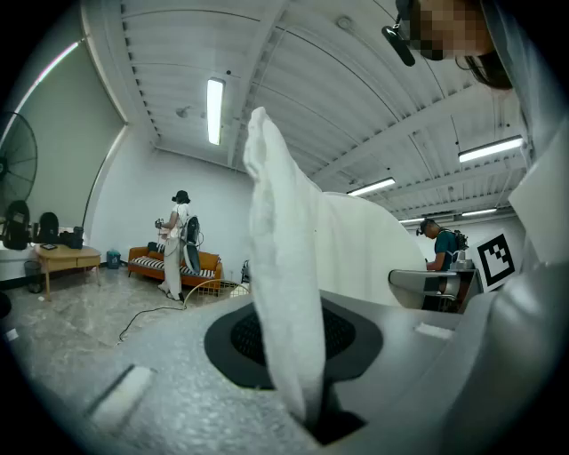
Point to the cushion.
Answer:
[285, 292]

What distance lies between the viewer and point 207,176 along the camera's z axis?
268.9cm

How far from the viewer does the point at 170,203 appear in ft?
7.486

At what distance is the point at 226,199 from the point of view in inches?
111.62

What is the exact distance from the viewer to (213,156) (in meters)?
2.619

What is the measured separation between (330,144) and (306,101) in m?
0.846

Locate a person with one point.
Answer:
(177, 245)

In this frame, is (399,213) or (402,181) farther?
(399,213)

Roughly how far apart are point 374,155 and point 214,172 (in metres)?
3.294

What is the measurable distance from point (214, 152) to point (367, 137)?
9.895 feet

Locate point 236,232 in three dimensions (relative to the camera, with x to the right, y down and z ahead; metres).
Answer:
(-1.089, 0.161, 2.866)

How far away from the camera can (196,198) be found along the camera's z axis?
255.6 cm

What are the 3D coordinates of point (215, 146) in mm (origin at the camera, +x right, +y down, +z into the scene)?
(-1475, -1656, 2385)

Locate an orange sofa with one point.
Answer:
(150,264)

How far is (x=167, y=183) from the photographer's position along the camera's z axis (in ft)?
7.449

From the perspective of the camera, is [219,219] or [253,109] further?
[219,219]

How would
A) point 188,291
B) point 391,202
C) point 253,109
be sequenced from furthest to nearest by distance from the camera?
point 391,202 → point 188,291 → point 253,109

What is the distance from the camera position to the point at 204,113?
1.560m

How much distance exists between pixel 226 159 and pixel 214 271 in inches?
95.07

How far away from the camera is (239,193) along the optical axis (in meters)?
2.979
